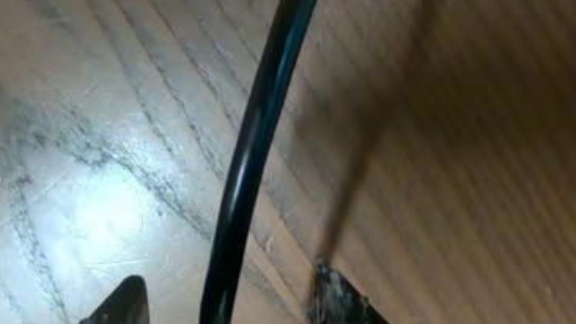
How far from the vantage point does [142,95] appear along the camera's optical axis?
137mm

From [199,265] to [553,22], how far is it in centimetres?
11.1

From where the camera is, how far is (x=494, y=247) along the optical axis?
14.3cm

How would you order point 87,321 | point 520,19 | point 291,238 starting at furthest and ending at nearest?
point 291,238, point 520,19, point 87,321

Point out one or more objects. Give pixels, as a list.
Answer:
- black cable (263, 131)

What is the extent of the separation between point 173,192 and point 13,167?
0.052 meters

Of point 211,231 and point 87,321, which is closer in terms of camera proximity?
point 87,321

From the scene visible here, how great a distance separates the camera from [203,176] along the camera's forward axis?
143 millimetres

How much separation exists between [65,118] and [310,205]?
0.075 metres

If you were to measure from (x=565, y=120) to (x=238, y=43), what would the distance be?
81 millimetres

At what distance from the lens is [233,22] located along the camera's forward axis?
129 millimetres

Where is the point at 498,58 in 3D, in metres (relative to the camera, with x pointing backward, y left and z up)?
(-0.127, -0.049, 0.025)

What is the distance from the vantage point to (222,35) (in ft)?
0.426

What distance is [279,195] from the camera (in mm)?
143

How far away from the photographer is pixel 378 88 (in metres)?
0.131

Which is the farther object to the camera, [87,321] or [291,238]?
[291,238]

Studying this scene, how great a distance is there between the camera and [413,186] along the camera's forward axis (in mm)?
139

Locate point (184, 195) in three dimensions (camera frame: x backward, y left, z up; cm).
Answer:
(-14.6, 3.0, -1.0)
